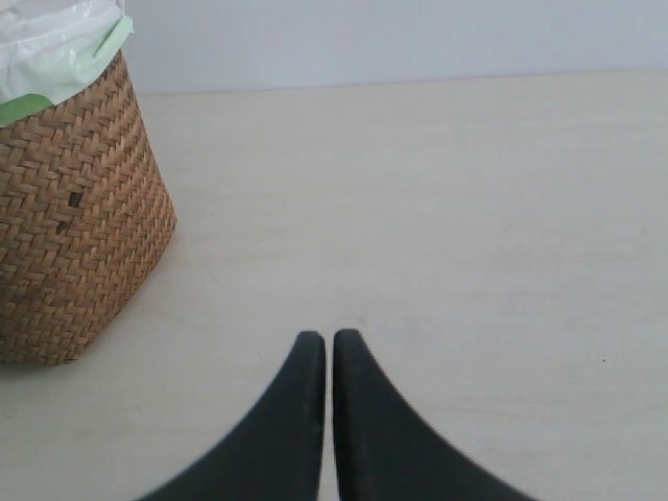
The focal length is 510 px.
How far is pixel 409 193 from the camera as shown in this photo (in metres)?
0.462

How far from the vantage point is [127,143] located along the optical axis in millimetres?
329

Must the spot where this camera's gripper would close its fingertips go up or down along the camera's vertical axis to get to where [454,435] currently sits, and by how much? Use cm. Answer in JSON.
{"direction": "down", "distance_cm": 8.0}

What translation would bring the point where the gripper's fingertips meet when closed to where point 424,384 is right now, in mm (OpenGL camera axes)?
(55, -61, -186)

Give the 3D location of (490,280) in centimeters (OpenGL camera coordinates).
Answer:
(11.3, -3.7, -37.1)

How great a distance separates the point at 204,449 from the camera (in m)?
0.285

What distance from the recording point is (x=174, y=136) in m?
0.582

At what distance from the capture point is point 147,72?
0.656m

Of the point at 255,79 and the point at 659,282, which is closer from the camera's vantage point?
the point at 659,282

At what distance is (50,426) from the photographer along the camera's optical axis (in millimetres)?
302

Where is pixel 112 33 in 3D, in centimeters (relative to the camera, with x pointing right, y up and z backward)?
(-12.5, 11.1, -29.5)

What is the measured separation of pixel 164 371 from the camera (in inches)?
12.88

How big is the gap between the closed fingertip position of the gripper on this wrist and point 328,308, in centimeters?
24.0

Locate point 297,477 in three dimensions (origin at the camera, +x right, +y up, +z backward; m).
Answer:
(-0.004, -0.030, -0.063)

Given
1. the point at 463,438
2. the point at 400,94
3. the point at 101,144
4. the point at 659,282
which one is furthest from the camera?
the point at 400,94

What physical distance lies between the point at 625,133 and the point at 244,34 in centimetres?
43.3

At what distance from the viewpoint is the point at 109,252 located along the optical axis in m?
0.325

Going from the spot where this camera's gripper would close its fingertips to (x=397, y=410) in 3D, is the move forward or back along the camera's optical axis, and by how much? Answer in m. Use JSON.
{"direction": "back", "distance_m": 0.038}

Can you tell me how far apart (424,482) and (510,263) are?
0.343 meters

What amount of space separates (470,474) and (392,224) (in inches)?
14.45

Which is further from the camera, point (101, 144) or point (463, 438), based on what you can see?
point (101, 144)

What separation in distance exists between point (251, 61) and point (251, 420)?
2.023 feet

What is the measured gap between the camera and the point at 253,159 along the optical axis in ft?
1.734

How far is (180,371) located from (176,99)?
0.433m

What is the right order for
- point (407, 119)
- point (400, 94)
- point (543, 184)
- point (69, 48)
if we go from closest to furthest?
point (69, 48) < point (543, 184) < point (407, 119) < point (400, 94)

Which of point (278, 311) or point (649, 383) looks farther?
point (278, 311)

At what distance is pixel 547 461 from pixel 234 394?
17.6 centimetres
